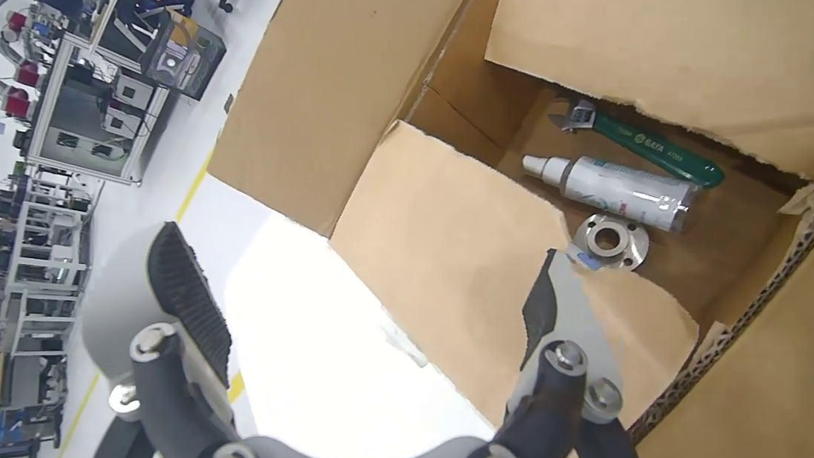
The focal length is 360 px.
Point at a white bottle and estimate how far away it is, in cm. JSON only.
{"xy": [660, 201], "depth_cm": 25.9}
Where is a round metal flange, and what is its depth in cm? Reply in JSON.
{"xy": [616, 242], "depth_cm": 29.8}
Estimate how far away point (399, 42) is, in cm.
27.4
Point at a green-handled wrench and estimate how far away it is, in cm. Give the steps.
Location: (657, 149)
Opposite edges: (568, 111), (723, 175)
Size in pixels = sqrt((723 - 568)^2 + (175 - 111)^2) = 168 px
Physical size: about 13.7 cm
Depth = focal length * physical size / size in pixels = 360 * 13.7 / 168 = 29.4 cm
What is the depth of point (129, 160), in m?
3.213
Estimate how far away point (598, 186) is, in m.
0.291
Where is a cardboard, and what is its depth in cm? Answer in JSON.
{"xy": [703, 7], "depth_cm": 17.2}
